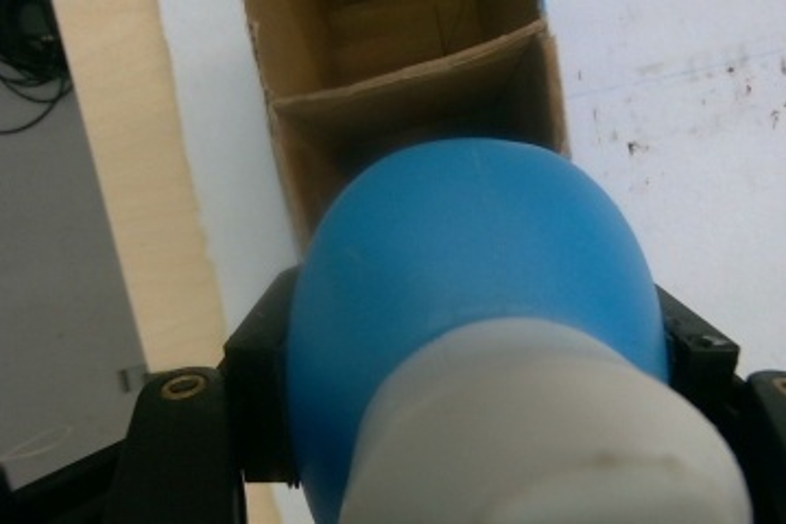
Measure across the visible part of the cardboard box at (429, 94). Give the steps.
Actual span: about 9.5 cm
Edges: (271, 125), (554, 70)
Apparent span = sqrt((554 - 271)^2 + (125 - 70)^2) = 288 px
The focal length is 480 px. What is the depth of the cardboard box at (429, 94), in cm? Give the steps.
Distance = focal length * actual span / apparent span = 480 * 9.5 / 288 = 15.8 cm
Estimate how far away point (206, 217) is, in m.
0.358
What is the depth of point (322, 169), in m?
0.208
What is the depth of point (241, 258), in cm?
35.8
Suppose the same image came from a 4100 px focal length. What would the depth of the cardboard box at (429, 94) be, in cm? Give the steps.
Distance = focal length * actual span / apparent span = 4100 * 9.5 / 288 = 135.2 cm
